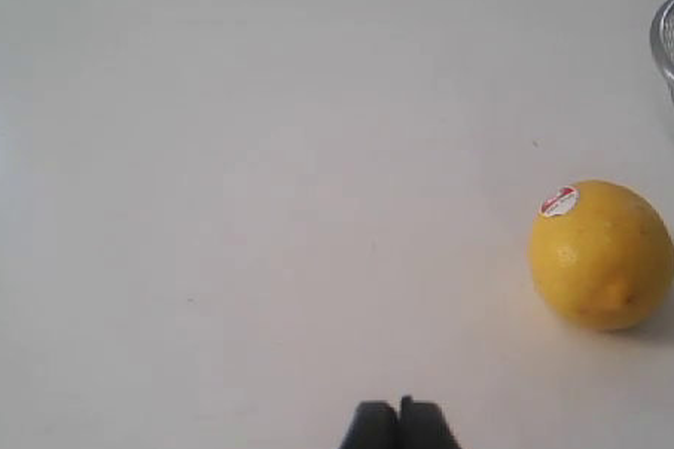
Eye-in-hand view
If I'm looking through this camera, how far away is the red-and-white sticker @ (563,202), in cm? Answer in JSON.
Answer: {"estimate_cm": 28.6}
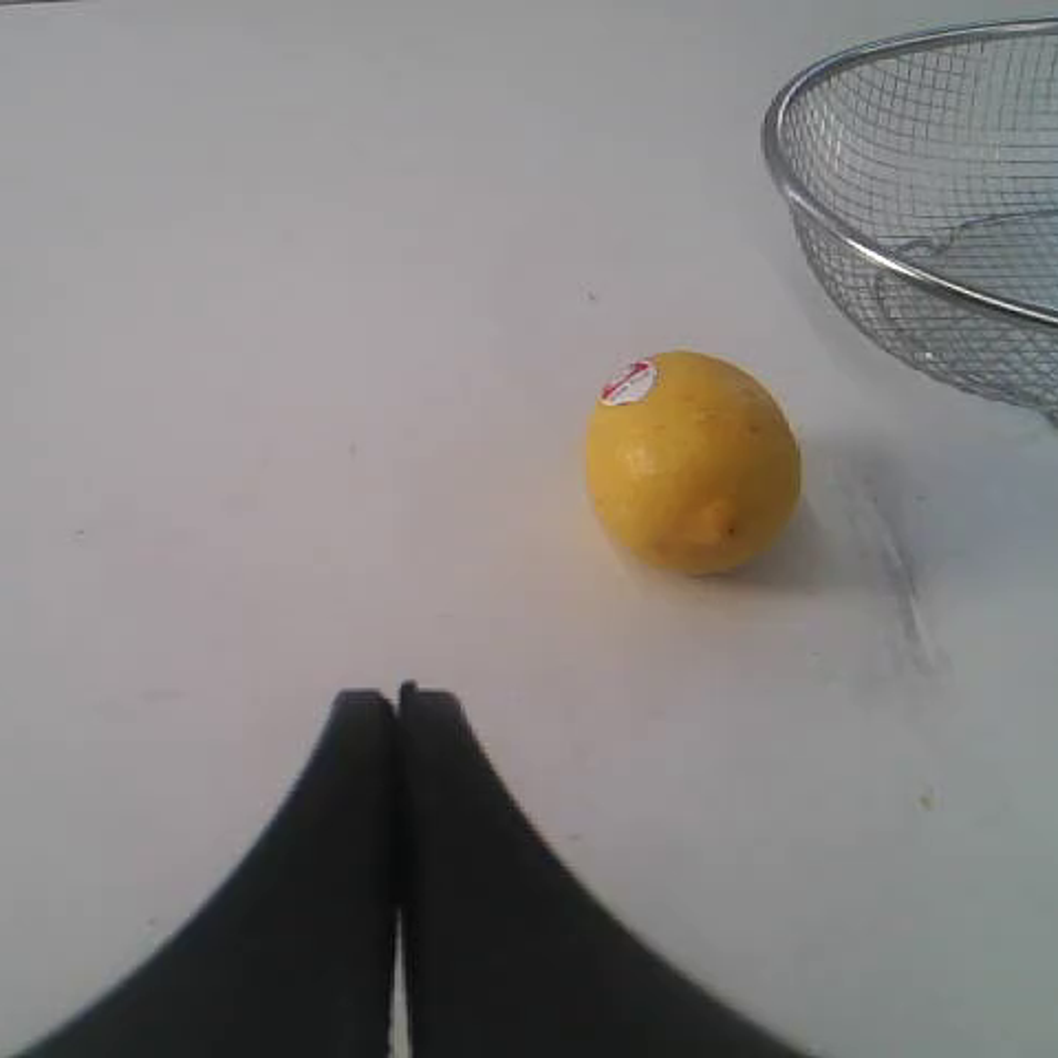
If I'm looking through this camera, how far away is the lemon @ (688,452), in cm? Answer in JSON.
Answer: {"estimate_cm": 26.6}
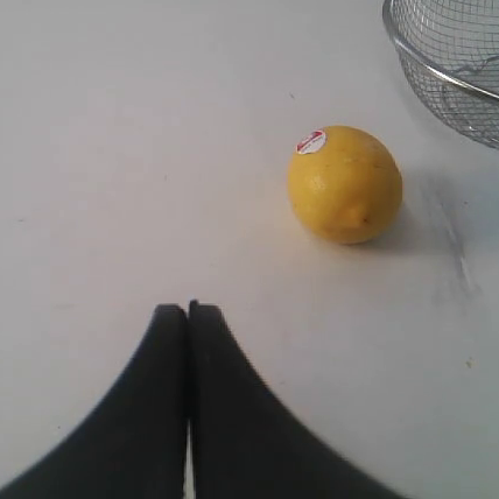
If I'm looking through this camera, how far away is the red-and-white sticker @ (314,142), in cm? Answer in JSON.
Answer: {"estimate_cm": 28.6}
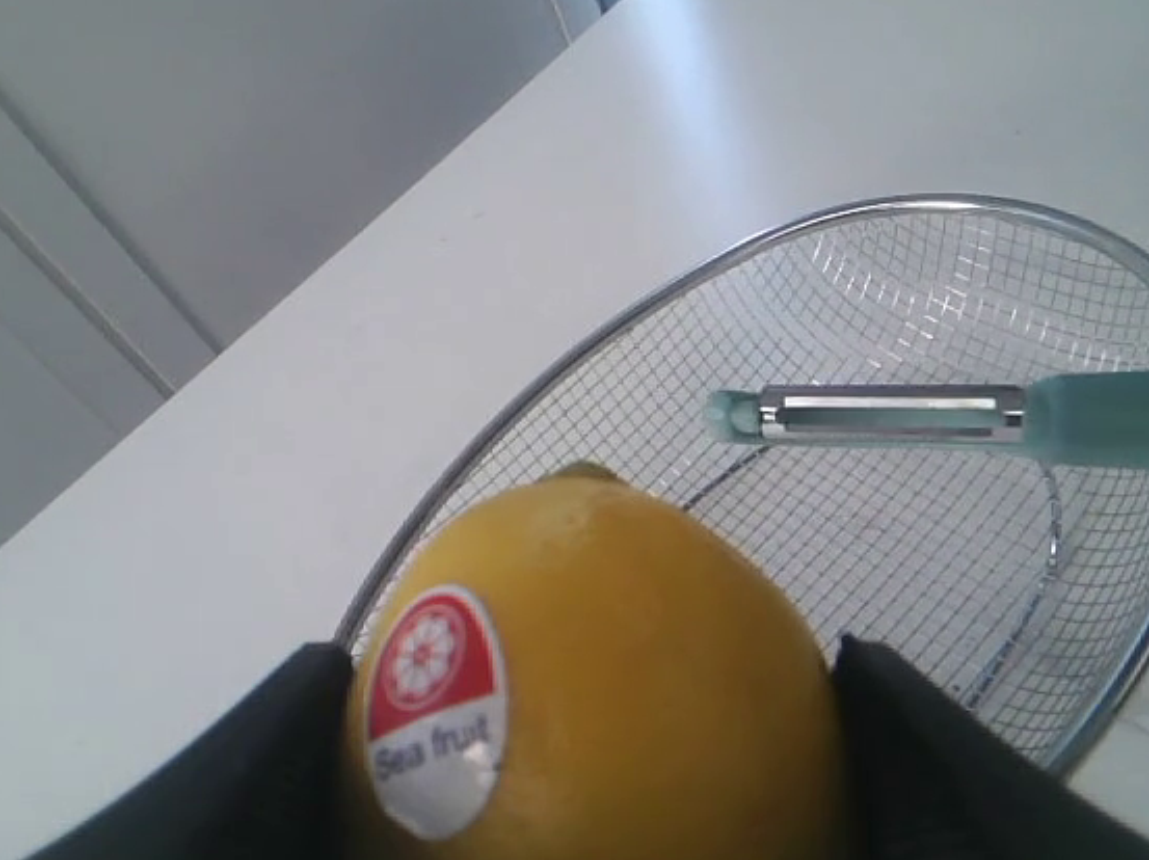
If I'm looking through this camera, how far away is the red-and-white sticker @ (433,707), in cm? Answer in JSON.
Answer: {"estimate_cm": 9.4}
